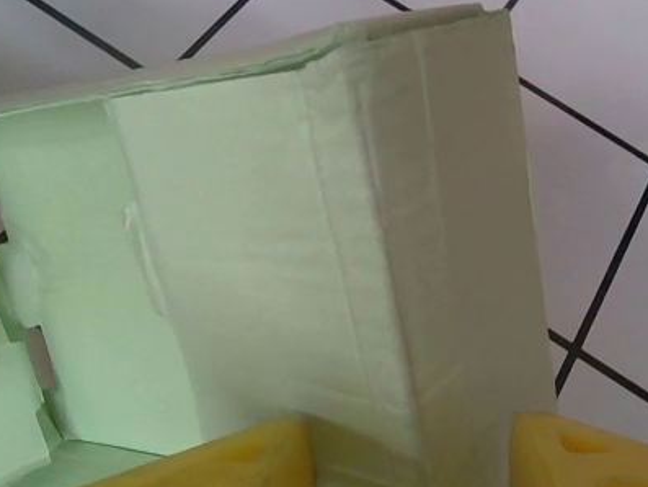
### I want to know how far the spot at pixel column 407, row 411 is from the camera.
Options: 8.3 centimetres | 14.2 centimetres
8.3 centimetres

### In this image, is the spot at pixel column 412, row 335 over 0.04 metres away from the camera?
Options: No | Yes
Yes

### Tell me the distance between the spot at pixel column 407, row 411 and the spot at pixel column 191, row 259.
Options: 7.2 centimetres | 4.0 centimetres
4.0 centimetres

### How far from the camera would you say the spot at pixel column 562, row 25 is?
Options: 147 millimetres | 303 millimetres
303 millimetres

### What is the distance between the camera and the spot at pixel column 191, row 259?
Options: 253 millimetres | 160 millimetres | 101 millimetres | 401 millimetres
101 millimetres

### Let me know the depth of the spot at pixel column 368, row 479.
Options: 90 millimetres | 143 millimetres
90 millimetres

